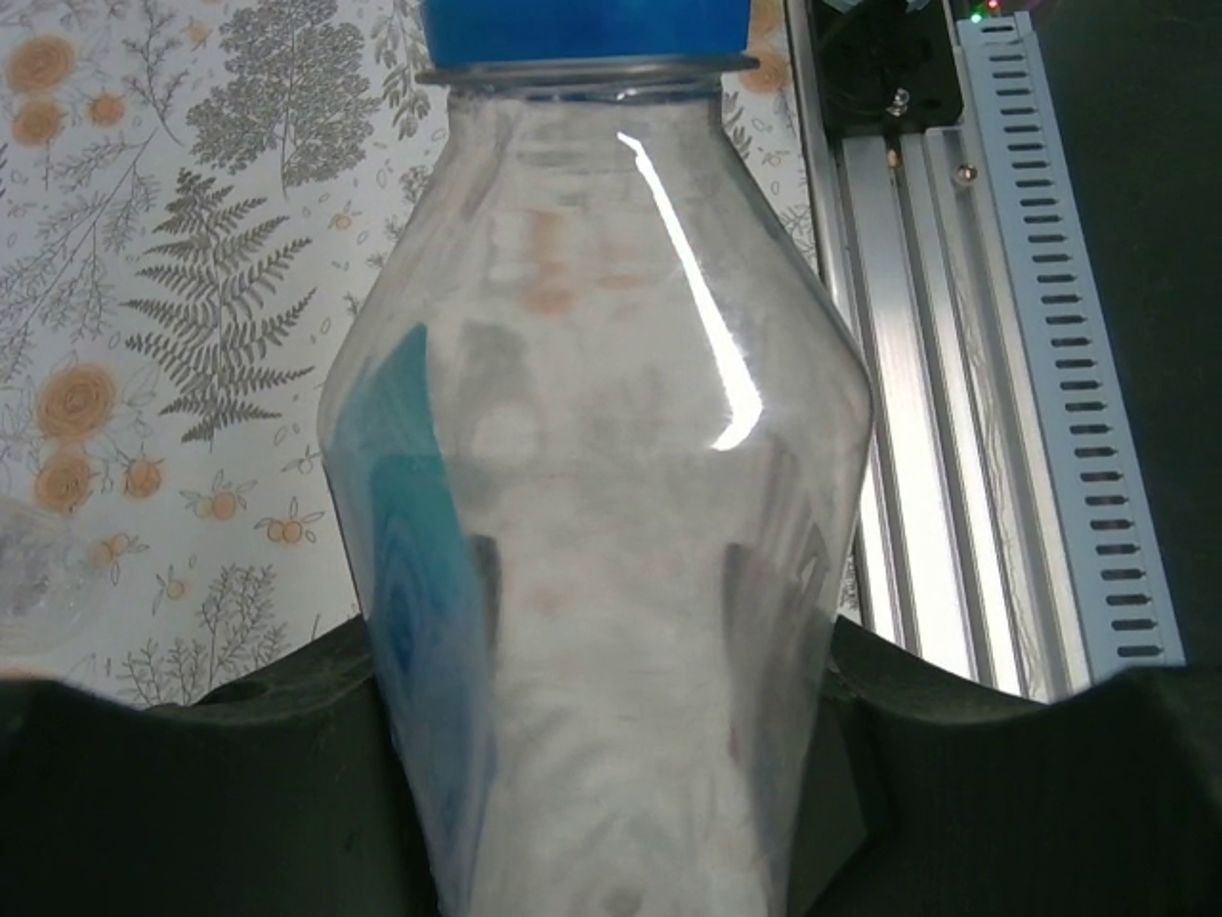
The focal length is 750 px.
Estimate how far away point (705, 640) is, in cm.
6.7
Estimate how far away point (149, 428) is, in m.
0.36
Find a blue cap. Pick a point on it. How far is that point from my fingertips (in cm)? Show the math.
Where the fingertips would meet: at (610, 554), depth ≈ 14.9 cm
Blue cap: at (464, 29), depth ≈ 6.0 cm
Forward = object depth - fingertip depth = 6.0 - 14.9 = -8.9 cm
Right of the fingertips ≈ -1.2 cm
Down from the fingertips ≈ -5.3 cm
Total distance = √(forward² + right² + down²) = √((-8.9)² + (-1.2)² + (-5.3)²) = 10.4 cm
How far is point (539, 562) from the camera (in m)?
0.06
